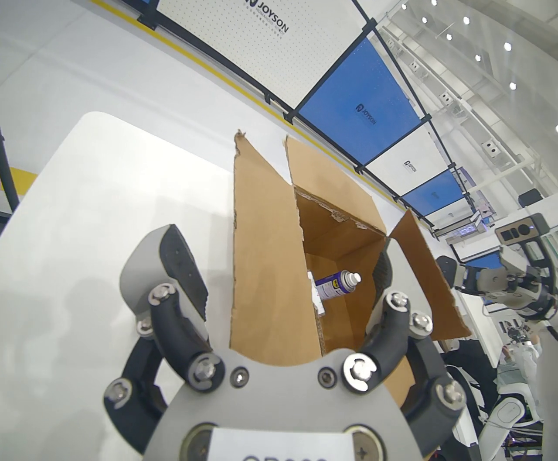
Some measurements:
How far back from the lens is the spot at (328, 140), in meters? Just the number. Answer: 2.686
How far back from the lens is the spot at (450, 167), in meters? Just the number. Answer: 3.224
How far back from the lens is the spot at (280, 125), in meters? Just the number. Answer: 2.159
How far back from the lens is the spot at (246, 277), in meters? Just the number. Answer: 0.150
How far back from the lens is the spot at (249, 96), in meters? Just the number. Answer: 2.005
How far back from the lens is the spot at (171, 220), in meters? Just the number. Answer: 0.334
